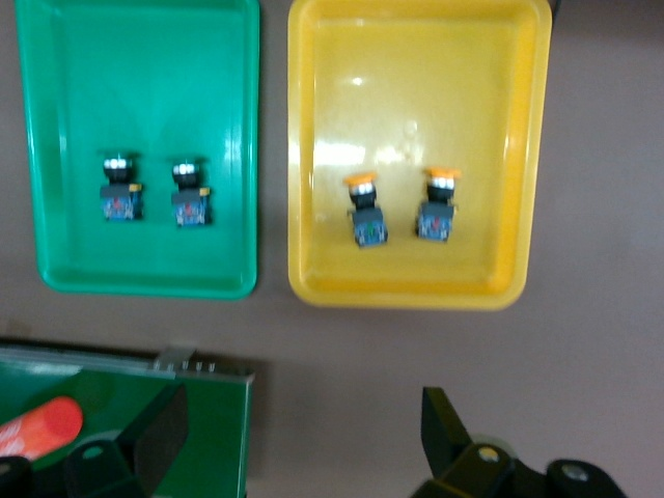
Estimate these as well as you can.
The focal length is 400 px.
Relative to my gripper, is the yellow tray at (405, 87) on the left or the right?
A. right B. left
A
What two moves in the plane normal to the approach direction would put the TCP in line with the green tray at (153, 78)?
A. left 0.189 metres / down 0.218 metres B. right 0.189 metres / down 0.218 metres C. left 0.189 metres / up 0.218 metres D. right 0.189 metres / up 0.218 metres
C
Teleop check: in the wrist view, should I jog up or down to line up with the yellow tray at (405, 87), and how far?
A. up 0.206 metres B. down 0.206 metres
A
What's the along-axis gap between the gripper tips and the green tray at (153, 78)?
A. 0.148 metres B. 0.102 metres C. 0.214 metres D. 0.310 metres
D
